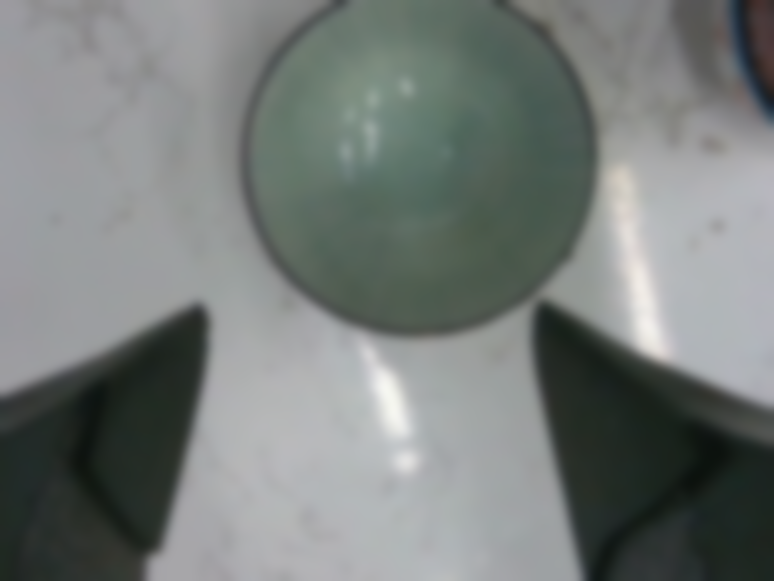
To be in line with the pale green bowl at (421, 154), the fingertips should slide 2.0 centimeters to the right.
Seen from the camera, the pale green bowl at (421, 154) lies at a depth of 23.2 centimeters.
